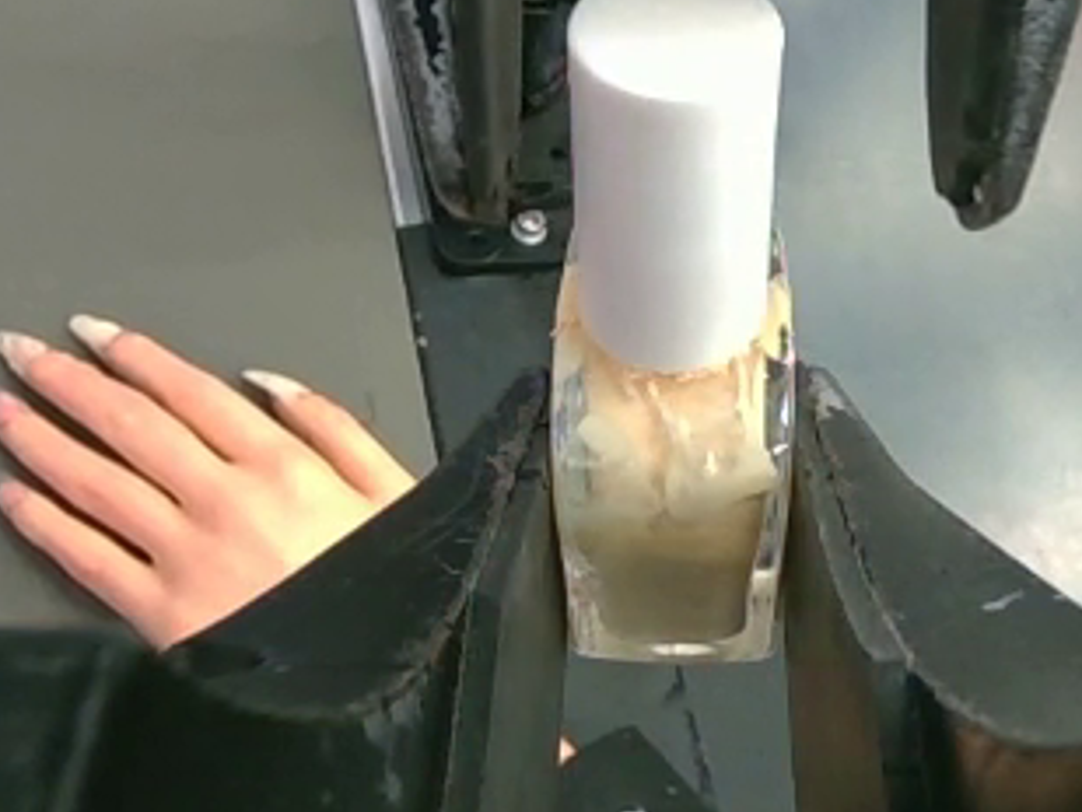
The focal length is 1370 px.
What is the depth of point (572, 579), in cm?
12.1
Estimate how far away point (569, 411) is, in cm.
11.3
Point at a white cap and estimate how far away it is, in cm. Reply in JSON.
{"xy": [674, 155], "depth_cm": 9.5}
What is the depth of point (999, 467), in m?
0.524
